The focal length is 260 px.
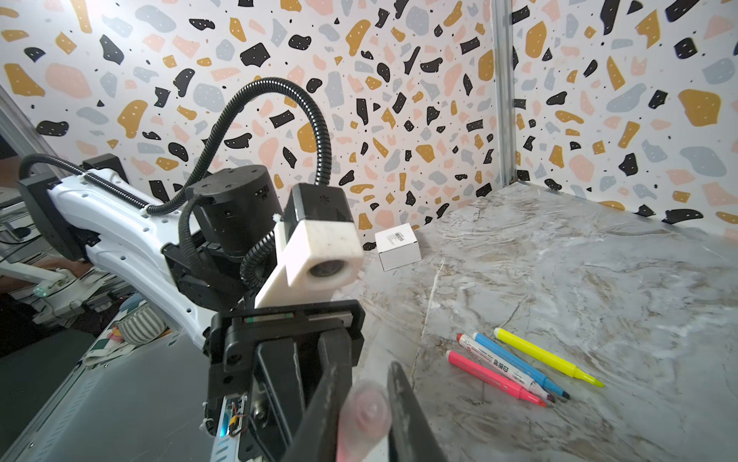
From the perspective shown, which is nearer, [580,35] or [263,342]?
[263,342]

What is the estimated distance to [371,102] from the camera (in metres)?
0.642

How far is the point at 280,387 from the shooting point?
0.432ft

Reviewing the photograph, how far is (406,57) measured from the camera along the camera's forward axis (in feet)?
2.057

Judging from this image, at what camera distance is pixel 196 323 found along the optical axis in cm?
34.6

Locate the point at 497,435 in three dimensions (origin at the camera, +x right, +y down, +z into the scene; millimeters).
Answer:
(153, 220, 296)

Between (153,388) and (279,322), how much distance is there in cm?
57.1

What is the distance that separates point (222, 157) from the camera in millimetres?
591

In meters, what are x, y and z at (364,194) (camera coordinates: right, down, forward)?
(0.003, -0.090, 0.715)

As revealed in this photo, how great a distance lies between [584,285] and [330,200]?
478 millimetres

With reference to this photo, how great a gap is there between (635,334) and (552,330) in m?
0.089

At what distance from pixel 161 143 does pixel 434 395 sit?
0.678m

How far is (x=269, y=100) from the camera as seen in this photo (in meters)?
0.581

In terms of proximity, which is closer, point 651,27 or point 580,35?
point 651,27

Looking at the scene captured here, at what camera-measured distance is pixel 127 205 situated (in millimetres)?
286

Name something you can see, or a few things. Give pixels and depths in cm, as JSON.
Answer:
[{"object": "yellow pen", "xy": [547, 357], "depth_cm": 33.6}, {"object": "small white cardboard box", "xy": [397, 244], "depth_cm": 58.6}, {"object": "light blue pen", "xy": [519, 362], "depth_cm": 34.0}]

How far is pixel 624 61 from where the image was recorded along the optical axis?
0.465 m

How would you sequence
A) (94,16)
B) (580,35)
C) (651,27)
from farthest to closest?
(580,35)
(94,16)
(651,27)
